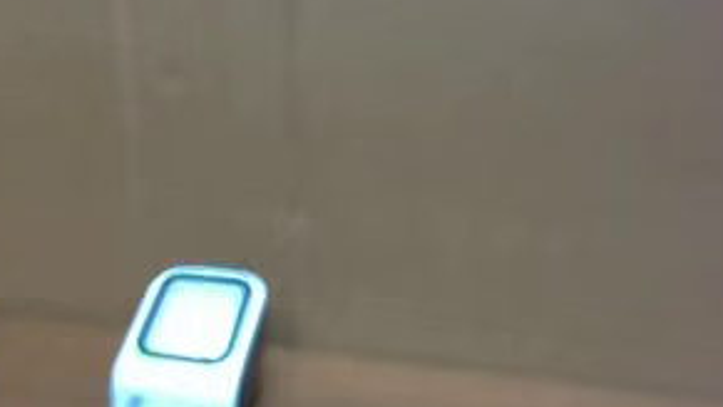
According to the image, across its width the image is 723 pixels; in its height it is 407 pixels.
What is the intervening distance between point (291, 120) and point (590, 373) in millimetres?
303

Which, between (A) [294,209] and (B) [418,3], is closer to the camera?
(B) [418,3]

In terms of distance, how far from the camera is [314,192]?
0.654 metres

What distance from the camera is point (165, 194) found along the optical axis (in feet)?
2.212

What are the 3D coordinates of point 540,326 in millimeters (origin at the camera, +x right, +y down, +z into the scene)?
(134, 96, 656)

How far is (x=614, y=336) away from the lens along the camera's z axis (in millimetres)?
649

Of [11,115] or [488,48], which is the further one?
[11,115]

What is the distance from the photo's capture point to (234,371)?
21.03 inches

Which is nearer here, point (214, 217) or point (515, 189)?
point (515, 189)

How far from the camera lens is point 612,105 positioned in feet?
1.965

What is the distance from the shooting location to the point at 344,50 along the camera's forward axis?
616mm

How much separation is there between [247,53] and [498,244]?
240mm

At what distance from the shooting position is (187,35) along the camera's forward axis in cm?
63.0

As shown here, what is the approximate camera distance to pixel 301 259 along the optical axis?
2.208 ft

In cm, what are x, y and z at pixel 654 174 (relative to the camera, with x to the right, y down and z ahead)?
(19.6, -1.8, 60.9)

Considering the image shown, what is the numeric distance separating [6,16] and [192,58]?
16.9 centimetres

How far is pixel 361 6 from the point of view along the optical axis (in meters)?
0.604

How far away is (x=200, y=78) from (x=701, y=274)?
0.394m

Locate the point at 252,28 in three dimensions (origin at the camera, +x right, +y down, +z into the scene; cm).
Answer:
(-8.5, -13.3, 62.1)

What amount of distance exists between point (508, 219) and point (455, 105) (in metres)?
0.095

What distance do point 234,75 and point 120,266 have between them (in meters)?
0.207
